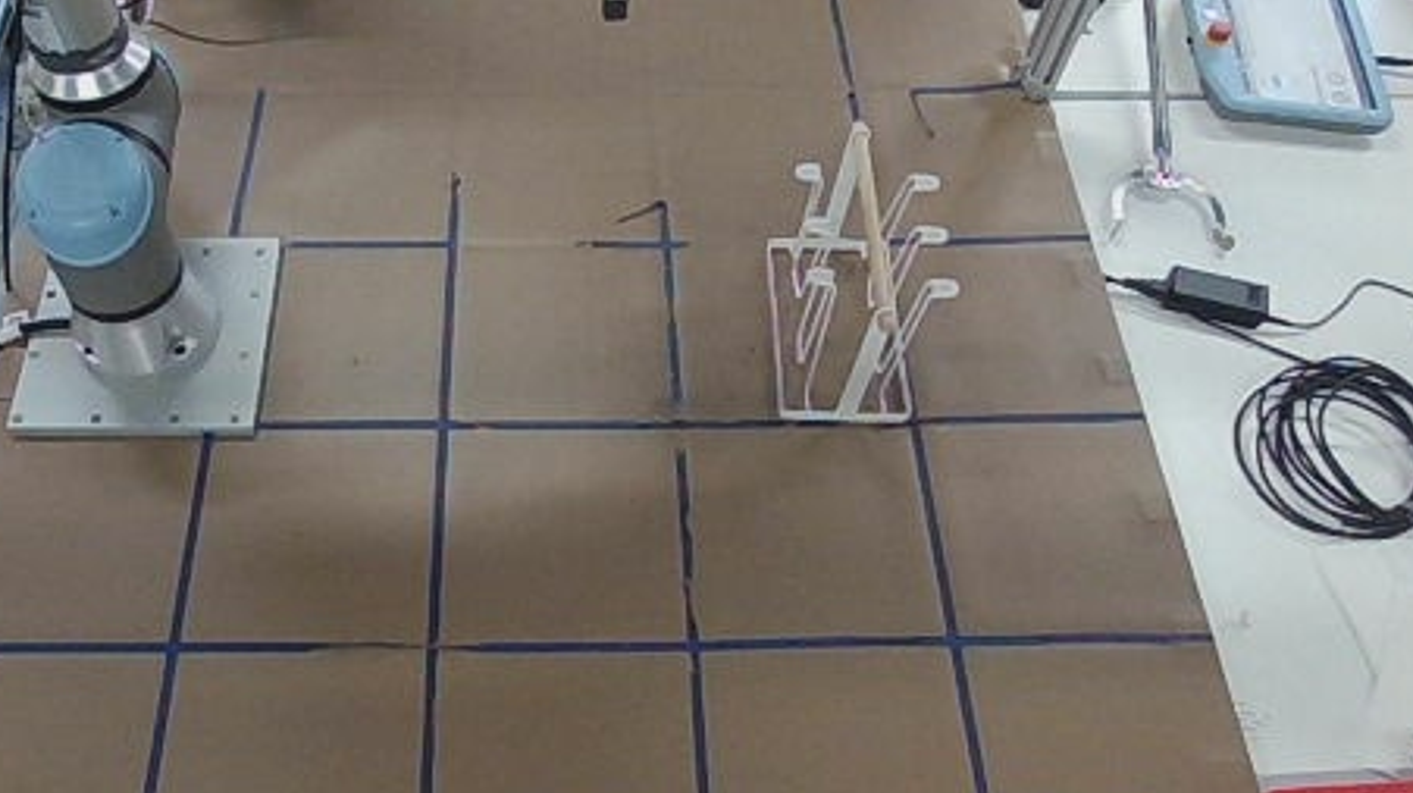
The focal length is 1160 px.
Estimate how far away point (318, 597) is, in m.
1.089
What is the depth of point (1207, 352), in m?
1.306
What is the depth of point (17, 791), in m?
1.000
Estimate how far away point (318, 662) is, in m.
1.056
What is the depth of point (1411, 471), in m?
1.225
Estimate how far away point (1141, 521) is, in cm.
111.6
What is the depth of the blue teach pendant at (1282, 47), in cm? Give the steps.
True size ≈ 22.9 cm
Endpoints: (1195, 47), (1370, 47)
Apparent size = 1370 − 1195 = 175 px
Distance from the camera = focal length × true size / apparent size = 1160 × 22.9 / 175 = 151.8 cm
